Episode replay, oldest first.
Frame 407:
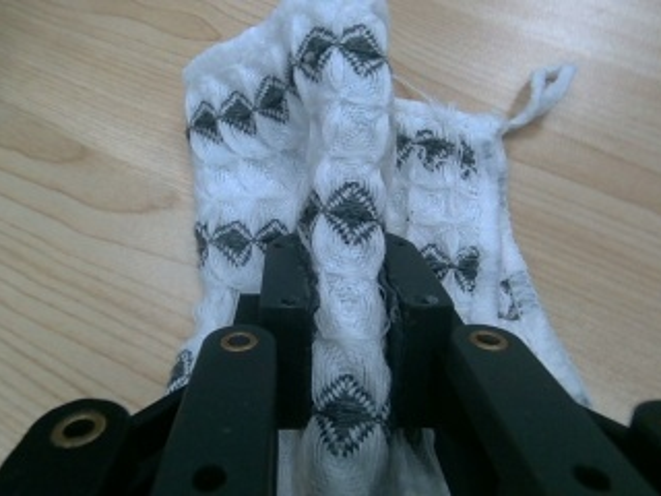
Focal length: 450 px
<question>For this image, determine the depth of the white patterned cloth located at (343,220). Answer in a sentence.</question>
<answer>In this image, the depth of the white patterned cloth located at (343,220) is roughly 8.1 cm.</answer>
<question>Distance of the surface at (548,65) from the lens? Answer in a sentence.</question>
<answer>In camera coordinates, the surface at (548,65) has a depth of 14.6 cm.</answer>
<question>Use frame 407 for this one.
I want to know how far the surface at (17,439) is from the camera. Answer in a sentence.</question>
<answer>The surface at (17,439) has a depth from the camera of 10.0 cm.</answer>
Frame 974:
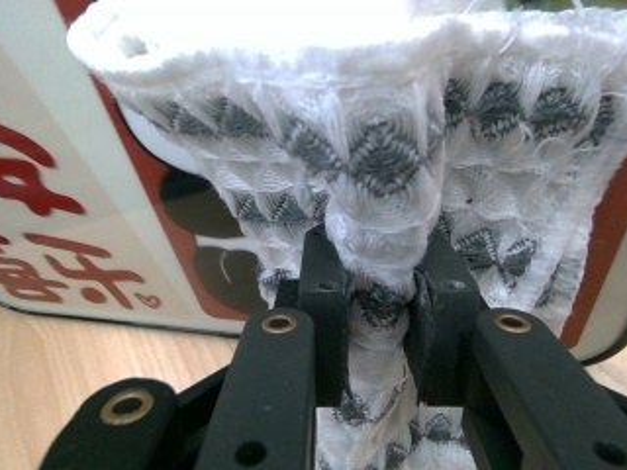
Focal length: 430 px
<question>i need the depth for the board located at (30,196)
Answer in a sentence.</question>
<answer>The image puts the board located at (30,196) at a depth of 15.9 cm.</answer>
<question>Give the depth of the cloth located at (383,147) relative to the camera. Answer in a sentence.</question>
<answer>Relative to the camera, the cloth located at (383,147) sits at a depth of 6.8 cm.</answer>
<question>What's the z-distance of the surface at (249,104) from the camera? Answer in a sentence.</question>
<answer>The z-distance from the camera to the surface at (249,104) is 7.4 cm.</answer>
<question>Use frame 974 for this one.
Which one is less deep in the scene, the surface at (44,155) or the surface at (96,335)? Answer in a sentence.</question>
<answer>Between the surface at (44,155) and the surface at (96,335), the one closer to the camera is the surface at (44,155).</answer>
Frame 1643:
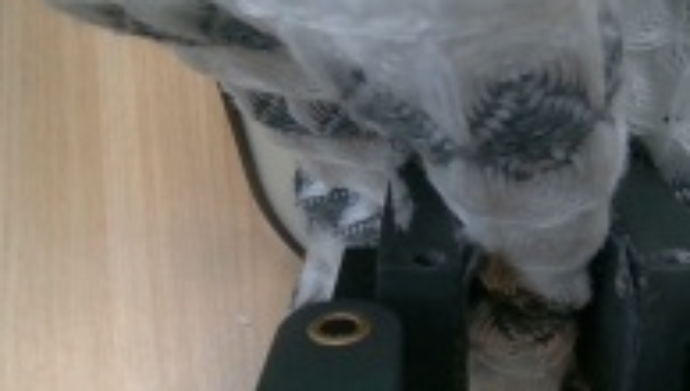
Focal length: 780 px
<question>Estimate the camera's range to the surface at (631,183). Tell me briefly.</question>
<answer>The depth of the surface at (631,183) is 8.4 cm.</answer>
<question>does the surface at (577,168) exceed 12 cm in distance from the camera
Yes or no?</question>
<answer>no</answer>
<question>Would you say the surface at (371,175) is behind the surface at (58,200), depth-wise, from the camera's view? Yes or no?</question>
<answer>no</answer>
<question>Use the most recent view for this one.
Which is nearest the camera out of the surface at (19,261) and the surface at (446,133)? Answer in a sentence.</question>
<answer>The nearer to the camera, of the surface at (19,261) and the surface at (446,133), is the surface at (446,133).</answer>
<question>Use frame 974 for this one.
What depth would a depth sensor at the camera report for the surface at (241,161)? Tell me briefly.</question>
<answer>The depth of the surface at (241,161) is 8.5 cm.</answer>
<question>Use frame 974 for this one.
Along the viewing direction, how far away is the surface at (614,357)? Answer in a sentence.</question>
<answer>Judging by eye, the surface at (614,357) is 15.1 cm from the camera.</answer>
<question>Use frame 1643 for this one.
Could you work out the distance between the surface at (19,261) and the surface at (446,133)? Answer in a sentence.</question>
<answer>In the real scene, the surface at (19,261) and the surface at (446,133) are separated by 18.0 cm, point to point.</answer>
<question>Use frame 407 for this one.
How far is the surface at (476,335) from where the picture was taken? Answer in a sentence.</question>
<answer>Relative to the camera, the surface at (476,335) sits at a depth of 7.2 cm.</answer>
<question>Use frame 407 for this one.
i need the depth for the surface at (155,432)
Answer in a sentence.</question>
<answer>The distance between the camera and the surface at (155,432) comes out to 6.3 cm.</answer>
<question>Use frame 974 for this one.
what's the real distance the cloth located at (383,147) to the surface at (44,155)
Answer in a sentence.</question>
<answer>The distance of the cloth located at (383,147) from the surface at (44,155) is about 12.2 cm.</answer>
